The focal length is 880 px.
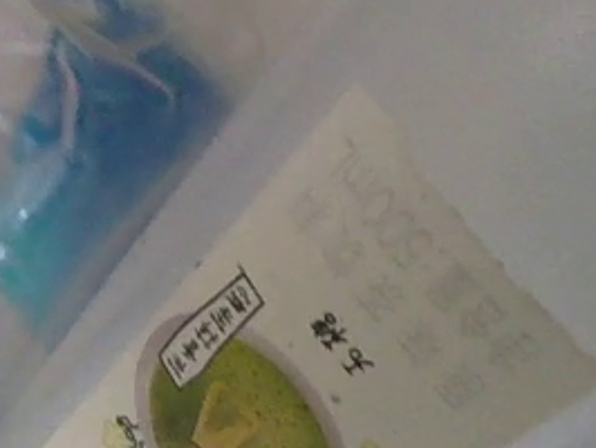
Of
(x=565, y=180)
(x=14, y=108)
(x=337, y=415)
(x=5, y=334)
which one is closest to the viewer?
(x=565, y=180)

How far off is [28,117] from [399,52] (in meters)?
0.061

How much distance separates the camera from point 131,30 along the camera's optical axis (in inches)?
5.28

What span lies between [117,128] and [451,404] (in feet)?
0.227

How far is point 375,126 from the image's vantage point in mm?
79

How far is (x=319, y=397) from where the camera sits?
0.091 meters

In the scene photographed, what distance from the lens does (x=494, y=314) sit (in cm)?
7.7

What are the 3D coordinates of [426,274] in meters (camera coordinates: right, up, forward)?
(0.012, -0.004, 0.080)

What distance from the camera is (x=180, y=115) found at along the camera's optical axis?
5.56 inches

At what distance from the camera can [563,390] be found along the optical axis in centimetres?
7.6

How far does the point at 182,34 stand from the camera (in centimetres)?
14.9

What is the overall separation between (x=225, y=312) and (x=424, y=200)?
0.028 meters

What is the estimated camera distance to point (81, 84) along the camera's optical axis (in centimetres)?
12.0

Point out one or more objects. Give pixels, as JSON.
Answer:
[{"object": "clear white-labelled bottle", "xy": [348, 372]}]

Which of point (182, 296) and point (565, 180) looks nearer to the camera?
point (565, 180)

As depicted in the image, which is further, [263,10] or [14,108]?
[263,10]

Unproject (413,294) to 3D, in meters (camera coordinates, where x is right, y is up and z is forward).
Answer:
(0.011, -0.006, 0.081)
